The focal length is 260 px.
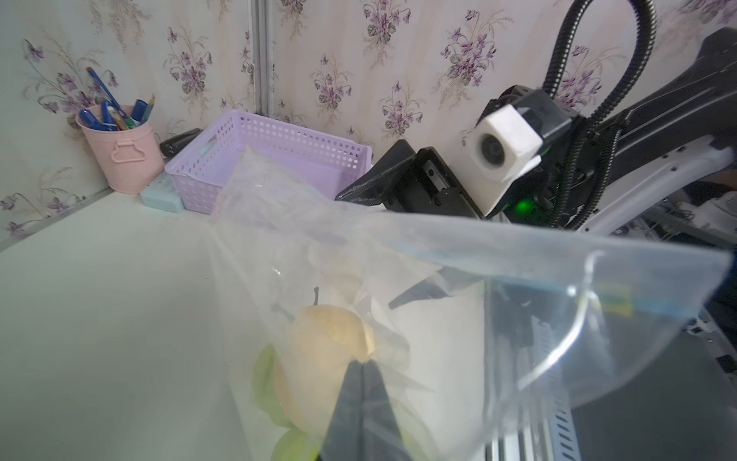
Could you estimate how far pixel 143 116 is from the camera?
44.2cm

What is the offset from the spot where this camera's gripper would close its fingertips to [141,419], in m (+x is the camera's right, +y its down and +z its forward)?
(-0.242, 0.145, 0.185)

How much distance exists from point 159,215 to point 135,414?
300 millimetres

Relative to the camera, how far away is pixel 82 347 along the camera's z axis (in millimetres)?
310

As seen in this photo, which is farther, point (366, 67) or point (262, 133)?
point (366, 67)

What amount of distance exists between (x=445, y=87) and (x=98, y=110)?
711 millimetres

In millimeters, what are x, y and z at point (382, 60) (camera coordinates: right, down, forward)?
(47, -402, 665)

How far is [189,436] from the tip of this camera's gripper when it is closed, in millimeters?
311

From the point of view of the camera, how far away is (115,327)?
0.331 meters

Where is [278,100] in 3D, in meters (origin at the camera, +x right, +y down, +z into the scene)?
(-0.272, -0.377, 0.821)

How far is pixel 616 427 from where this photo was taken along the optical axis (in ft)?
1.306

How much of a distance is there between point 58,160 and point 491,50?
851mm

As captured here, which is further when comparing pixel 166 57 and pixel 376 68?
pixel 376 68

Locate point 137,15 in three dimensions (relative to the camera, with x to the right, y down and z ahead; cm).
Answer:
(-40.2, -35.1, 45.7)

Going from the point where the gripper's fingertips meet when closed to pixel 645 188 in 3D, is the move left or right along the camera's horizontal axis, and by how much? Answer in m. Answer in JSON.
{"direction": "right", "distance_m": 0.376}

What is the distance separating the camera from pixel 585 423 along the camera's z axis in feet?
1.279

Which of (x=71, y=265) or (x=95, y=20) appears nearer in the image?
(x=71, y=265)

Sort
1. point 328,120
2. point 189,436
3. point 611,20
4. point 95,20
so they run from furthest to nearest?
point 328,120 > point 611,20 > point 95,20 > point 189,436

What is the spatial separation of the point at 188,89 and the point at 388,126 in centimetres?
50.1

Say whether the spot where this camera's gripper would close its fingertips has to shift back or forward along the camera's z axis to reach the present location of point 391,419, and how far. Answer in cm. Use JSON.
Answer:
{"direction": "back", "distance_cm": 2.8}

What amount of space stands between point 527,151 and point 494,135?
19 millimetres

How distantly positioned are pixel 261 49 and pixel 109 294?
0.669 metres

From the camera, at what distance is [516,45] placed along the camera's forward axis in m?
0.567

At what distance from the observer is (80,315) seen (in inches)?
13.03

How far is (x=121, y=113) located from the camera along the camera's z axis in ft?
1.470

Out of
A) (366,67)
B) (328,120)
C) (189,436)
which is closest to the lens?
(189,436)

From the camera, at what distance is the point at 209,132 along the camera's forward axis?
20.76 inches
